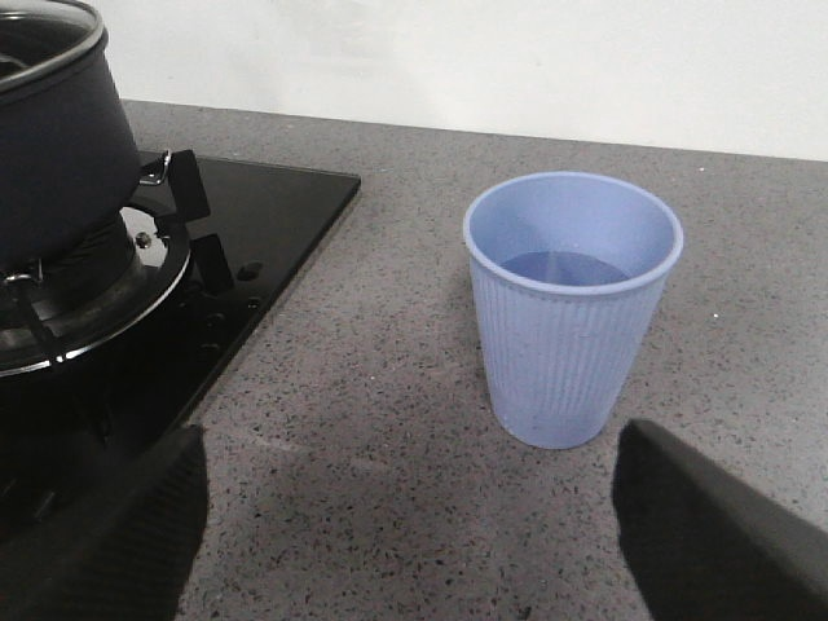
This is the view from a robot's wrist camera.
[request] For someone standing across from the camera and looking straight back at it, is the light blue ribbed cup to the right or left of the steel-rimmed lid?
[reply] left
[request] Which of the light blue ribbed cup or the steel-rimmed lid leaves more empty space between itself and the top of the image?
[reply] the light blue ribbed cup
[request] If I push the steel-rimmed lid from its left side, will it move toward the centre or away from the centre of the photo?
[reply] toward the centre
[request] In a depth map where nearer surfaces are rendered brighter, which of the light blue ribbed cup or the steel-rimmed lid would appear brighter?
[reply] the light blue ribbed cup
[request] If I add a logo on one half, which half keeps it off the light blue ribbed cup, left or right?
[reply] left
